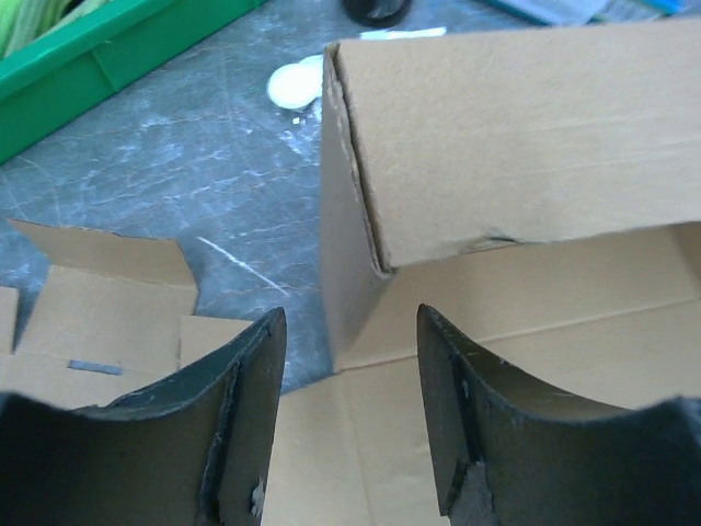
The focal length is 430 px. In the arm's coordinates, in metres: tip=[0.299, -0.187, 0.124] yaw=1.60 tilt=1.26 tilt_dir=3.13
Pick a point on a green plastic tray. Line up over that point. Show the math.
Green plastic tray: at (67, 71)
Spot straight below the gripper: (350, 320)
Error right in the image ≈ -0.166 m
Error up in the image ≈ 0.169 m
Image right, in the arm's axes = (cos(yaw), sin(yaw)) = (cos(1.60), sin(1.60)) = (-0.029, 1.000)
Image up, in the arm's axes = (-sin(yaw), cos(yaw)) = (-1.000, -0.029)
Move = error right × image right + error up × image up = -0.166 × (-0.029, 1.000) + 0.169 × (-1.000, -0.029) = (-0.164, -0.171) m
Target = tip + move = (0.299, -0.187) + (-0.164, -0.171) = (0.135, -0.358) m
Length of the move = √((-0.164)² + (-0.171)²) = 0.237 m
Already lined up (within 0.02 m)? 0.237 ≥ 0.02, so no
